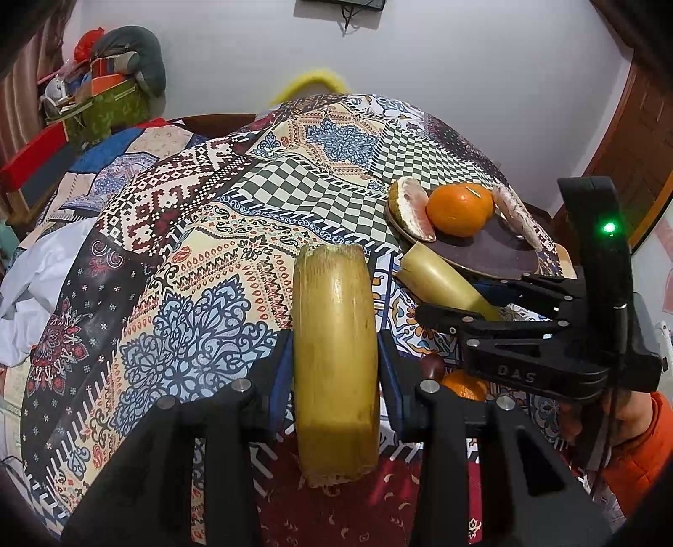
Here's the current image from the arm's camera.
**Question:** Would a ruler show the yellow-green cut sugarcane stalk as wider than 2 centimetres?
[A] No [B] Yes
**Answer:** [B] Yes

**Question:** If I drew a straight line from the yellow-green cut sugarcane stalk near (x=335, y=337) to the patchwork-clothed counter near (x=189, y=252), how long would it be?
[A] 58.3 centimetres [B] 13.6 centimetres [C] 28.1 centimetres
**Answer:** [B] 13.6 centimetres

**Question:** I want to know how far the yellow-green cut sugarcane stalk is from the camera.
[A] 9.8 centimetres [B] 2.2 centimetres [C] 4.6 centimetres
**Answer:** [A] 9.8 centimetres

